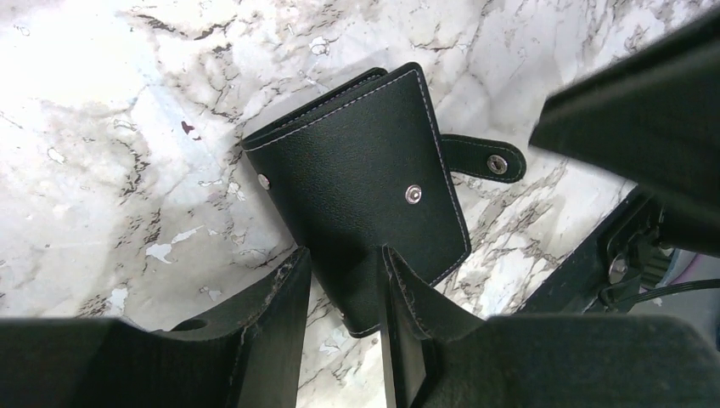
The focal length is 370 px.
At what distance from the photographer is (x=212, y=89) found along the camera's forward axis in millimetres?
133

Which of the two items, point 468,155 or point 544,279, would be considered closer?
point 468,155

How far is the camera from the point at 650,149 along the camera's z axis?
13.4 cm

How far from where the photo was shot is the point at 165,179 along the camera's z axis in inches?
5.15

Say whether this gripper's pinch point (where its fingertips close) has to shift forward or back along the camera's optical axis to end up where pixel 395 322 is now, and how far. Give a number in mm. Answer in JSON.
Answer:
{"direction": "back", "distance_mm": 64}

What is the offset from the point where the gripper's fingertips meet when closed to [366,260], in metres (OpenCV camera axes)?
(0.008, 0.004, 0.014)

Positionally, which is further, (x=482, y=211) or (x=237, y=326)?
(x=482, y=211)

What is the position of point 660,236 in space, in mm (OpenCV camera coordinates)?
(277, 26, 339)

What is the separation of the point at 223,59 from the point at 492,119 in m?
0.15

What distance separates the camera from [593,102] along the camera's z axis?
13.8 cm

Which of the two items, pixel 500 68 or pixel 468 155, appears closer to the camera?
pixel 468 155

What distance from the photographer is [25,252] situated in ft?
0.38

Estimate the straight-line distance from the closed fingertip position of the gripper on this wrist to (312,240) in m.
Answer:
0.01

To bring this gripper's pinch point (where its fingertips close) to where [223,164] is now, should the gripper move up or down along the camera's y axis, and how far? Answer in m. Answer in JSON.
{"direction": "up", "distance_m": 0.036}

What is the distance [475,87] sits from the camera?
0.20m

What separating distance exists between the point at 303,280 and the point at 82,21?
10.4 cm

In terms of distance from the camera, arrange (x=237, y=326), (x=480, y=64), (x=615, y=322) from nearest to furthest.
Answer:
(x=615, y=322) < (x=237, y=326) < (x=480, y=64)

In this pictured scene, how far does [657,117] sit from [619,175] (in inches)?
0.95

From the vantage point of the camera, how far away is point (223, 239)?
5.75 inches

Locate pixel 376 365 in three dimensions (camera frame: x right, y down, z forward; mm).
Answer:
(7, 87, 204)

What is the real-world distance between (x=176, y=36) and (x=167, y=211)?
61 millimetres

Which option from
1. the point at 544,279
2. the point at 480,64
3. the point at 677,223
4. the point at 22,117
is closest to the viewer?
the point at 22,117

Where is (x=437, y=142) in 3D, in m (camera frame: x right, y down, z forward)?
(0.033, -0.029, 0.163)

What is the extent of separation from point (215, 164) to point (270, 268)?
50 mm

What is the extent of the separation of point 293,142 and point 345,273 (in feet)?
0.20

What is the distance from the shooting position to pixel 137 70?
12.0 centimetres

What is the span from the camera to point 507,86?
212 mm
